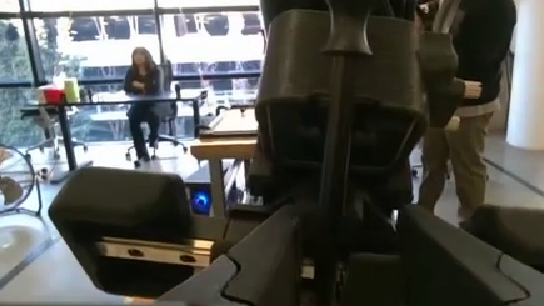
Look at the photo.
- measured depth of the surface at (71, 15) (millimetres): 4448
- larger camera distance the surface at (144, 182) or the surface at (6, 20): surface at (6, 20)
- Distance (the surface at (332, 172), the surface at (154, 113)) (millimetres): 4469
